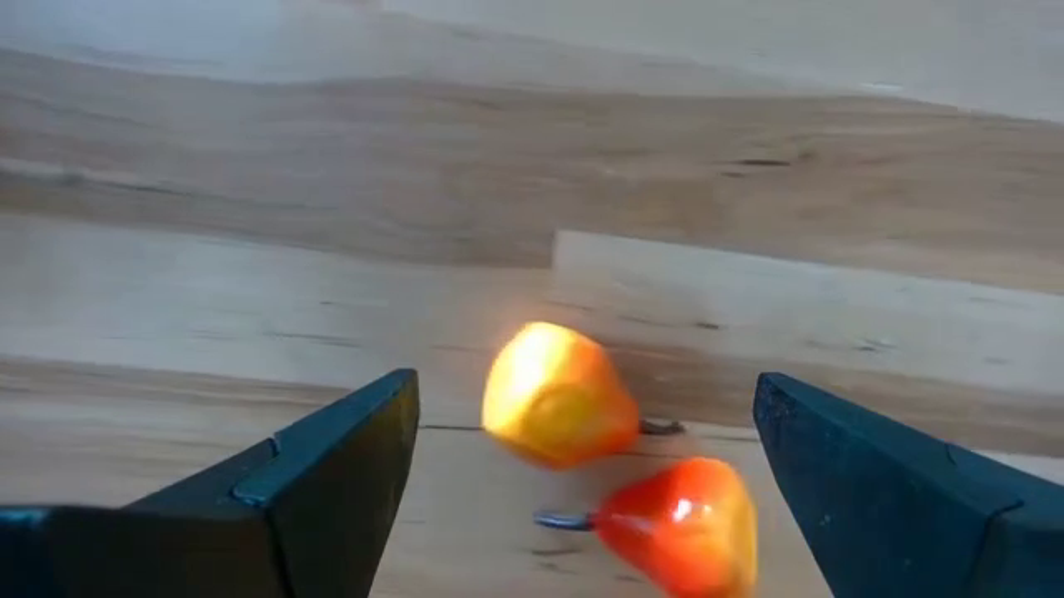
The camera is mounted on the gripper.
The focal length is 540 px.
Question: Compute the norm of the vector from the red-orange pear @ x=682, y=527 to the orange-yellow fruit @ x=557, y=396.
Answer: About 4.0 centimetres.

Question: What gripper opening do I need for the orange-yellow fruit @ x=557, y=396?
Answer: About 3.4 centimetres.

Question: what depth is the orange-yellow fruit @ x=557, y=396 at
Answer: About 10.3 centimetres.

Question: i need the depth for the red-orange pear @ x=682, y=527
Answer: About 11.1 centimetres.

